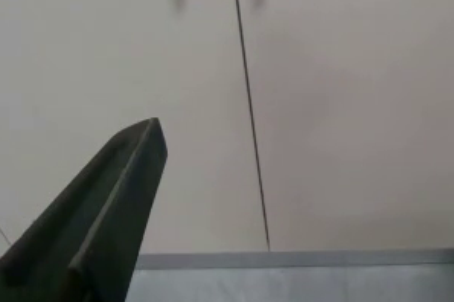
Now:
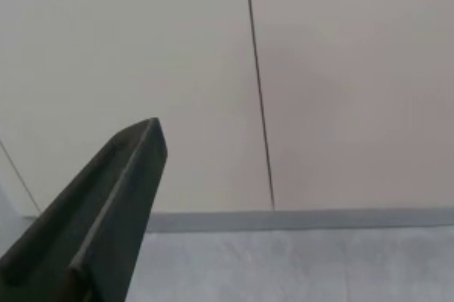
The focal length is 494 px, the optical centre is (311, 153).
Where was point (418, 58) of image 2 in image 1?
[428, 95]
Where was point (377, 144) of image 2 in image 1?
[381, 184]
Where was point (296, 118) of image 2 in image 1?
[293, 157]
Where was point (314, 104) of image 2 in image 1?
[313, 143]
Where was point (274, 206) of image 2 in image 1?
[269, 246]
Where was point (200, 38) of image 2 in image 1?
[186, 74]
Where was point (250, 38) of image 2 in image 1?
[242, 74]
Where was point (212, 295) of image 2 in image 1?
out of view
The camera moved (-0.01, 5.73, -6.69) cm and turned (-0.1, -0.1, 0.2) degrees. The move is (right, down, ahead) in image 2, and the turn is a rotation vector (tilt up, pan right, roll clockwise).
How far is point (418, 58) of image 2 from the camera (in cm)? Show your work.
Match in image 1: (428, 95)
Lens distortion: small
With the camera's turn undone = (428, 95) rotated by (0.1, 0.1, -0.2) degrees = (429, 94)
Parallax in y = 94 - 58 = 36 px
Pixels from centre = 94 - 153 = -59 px
Depth = (focal length × move down - pixels from centre × move ahead) / parallax = (494 × 5.73 - (-59) × (-6.69)) / 36 = (2830.62 - 394.71) / 36 = 2435.91 / 36 = 67.7 cm
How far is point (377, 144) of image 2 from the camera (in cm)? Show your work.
Match in image 1: (381, 184)
Lens distortion: small
With the camera's turn undone = (381, 184) rotated by (0.1, 0.1, -0.2) degrees = (382, 183)
Parallax in y = 183 - 144 = 39 px
Pixels from centre = 183 - 153 = 30 px
Depth = (focal length × move down - pixels from centre × move ahead) / parallax = (494 × 5.73 - 30 × (-6.69)) / 39 = (2830.62 - (-200.7)) / 39 = 3031.32 / 39 = 77.7 cm
